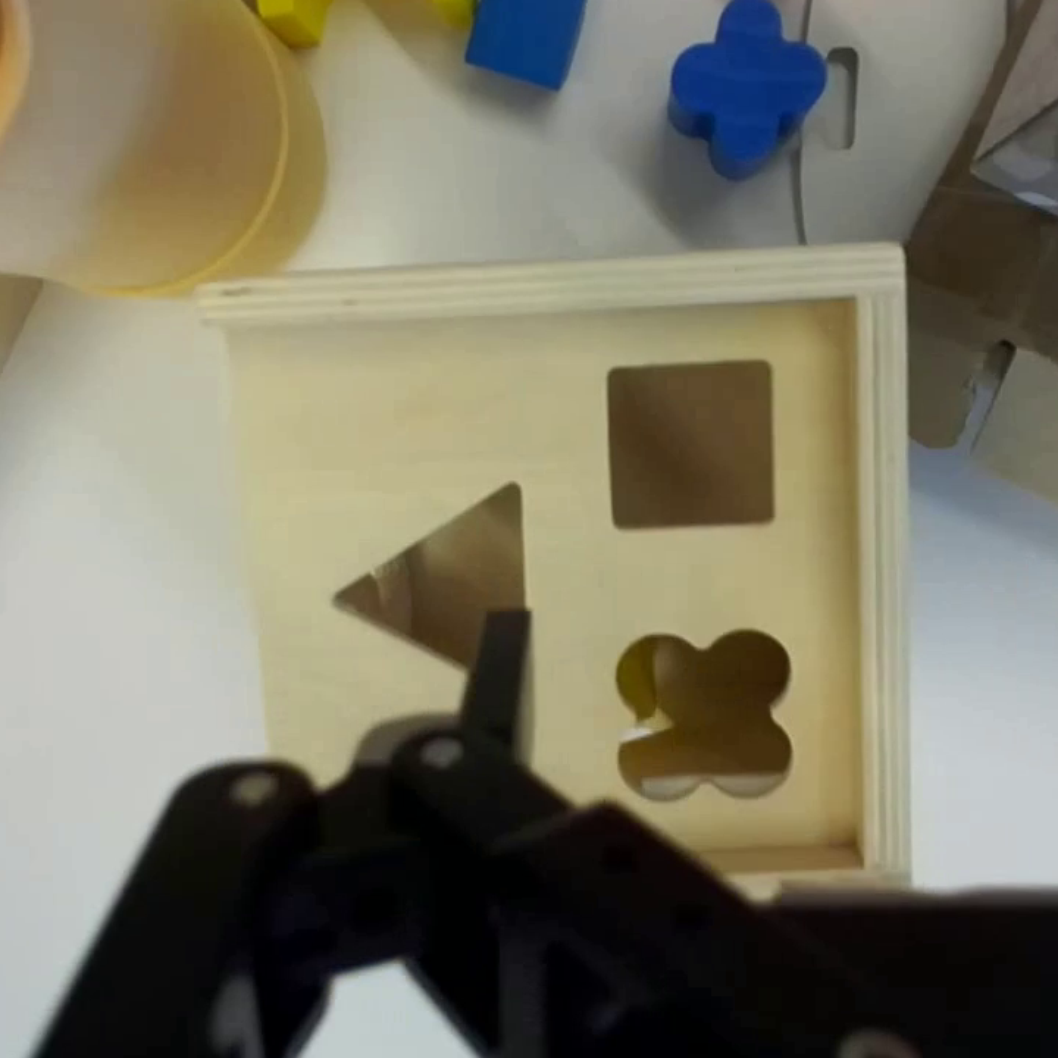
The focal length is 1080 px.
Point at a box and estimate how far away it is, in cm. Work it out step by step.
Position in the image: (589, 443)
Opposite edges: (255, 594), (903, 561)
Apparent size = sqrt((903 - 255)**2 + (594 - 561)**2) = 649 px
Real size ~ 13.6 cm
Distance from the camera = focal length * real size / apparent size = 1080 * 13.6 / 649 = 22.6 cm
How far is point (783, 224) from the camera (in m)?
0.34
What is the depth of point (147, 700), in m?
0.36
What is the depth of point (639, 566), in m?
0.23
